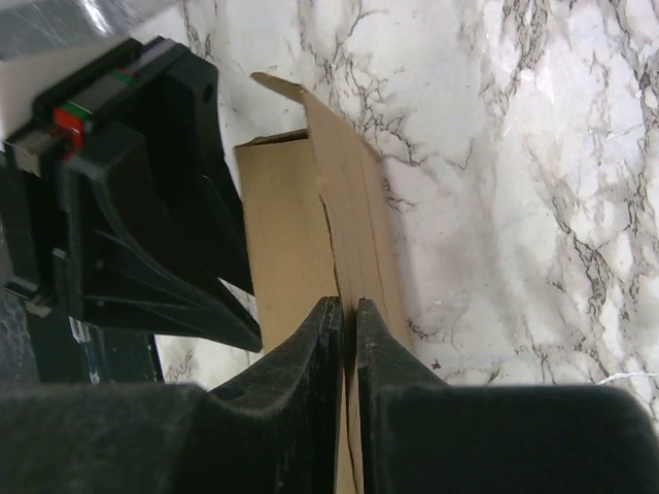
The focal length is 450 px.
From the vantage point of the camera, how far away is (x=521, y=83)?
0.23 metres

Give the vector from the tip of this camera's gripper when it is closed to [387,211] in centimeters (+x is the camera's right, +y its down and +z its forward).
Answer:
(2.8, -4.1, 11.9)

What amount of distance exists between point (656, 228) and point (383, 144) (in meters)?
0.15

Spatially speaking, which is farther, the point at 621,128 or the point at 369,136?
the point at 369,136

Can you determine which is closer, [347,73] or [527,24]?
[527,24]

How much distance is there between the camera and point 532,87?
0.757 feet

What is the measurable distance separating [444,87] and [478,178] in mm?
55

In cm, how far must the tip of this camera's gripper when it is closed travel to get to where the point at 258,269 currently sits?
5.9

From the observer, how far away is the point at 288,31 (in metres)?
0.28

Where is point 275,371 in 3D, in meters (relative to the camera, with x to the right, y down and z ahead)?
(-0.010, 0.023, 0.085)

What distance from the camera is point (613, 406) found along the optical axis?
0.03 metres

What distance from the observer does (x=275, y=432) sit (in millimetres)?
50

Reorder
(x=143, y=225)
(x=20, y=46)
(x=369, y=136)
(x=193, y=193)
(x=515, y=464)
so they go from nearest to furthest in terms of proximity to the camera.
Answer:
(x=515, y=464) < (x=20, y=46) < (x=143, y=225) < (x=193, y=193) < (x=369, y=136)

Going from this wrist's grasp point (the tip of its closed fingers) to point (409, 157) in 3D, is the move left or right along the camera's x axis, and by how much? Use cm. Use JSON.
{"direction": "right", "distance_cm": 4.0}

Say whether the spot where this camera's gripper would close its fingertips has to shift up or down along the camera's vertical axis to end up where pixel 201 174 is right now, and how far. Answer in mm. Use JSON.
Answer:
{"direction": "up", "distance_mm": 50}

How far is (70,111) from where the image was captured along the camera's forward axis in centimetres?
13.1

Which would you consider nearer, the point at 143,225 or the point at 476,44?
the point at 143,225

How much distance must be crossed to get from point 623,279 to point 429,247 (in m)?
0.10

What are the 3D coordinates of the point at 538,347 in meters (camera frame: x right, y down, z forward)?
(0.117, 0.056, 0.240)

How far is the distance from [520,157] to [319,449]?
202 millimetres

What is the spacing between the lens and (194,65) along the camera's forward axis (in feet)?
0.56

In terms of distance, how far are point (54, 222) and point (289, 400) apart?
134 mm

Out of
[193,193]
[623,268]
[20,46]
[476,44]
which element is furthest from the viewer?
[476,44]

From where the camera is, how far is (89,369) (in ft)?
1.23

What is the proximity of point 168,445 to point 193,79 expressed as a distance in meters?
0.16

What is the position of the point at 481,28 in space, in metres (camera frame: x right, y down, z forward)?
(0.084, -0.120, 0.239)

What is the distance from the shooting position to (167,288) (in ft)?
0.61
